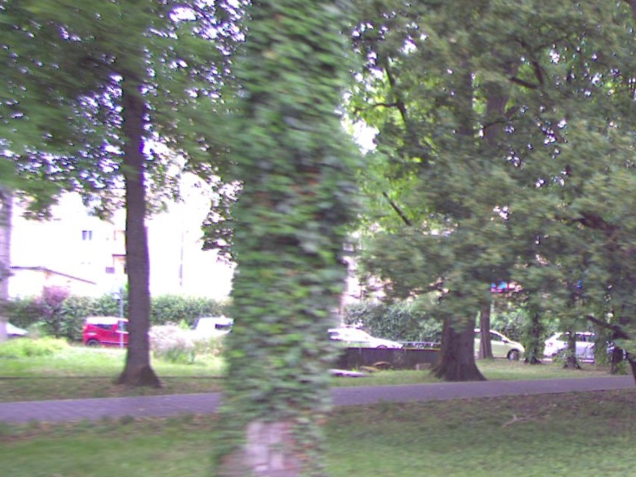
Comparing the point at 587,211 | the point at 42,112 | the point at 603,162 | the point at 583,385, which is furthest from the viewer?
the point at 583,385

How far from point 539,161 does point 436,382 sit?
9.43 m

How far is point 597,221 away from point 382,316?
2.79 metres

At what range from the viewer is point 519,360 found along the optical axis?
99.7ft

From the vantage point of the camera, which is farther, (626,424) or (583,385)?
(583,385)

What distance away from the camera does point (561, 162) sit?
8.21 meters

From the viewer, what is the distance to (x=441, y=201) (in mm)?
10787

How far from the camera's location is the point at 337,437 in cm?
1016

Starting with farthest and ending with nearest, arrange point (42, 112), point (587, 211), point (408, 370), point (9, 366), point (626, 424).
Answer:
point (408, 370), point (9, 366), point (626, 424), point (587, 211), point (42, 112)

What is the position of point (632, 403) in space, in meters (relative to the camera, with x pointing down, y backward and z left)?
(2.98, -14.27, -5.96)

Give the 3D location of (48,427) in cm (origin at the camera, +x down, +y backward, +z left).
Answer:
(228, -1053, 328)

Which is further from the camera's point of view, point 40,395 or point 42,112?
point 40,395

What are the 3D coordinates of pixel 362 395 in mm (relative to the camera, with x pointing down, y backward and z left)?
(2766, -14667, -843)

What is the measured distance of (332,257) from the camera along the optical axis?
504 cm

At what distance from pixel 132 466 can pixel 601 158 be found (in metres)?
5.67

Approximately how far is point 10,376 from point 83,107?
12.6 metres

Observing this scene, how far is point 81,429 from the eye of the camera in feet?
33.6

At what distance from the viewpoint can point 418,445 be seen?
9439mm

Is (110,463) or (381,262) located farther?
(381,262)

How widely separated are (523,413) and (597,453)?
14.5ft

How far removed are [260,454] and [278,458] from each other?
27 centimetres

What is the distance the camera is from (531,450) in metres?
9.02

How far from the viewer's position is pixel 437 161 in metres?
8.99
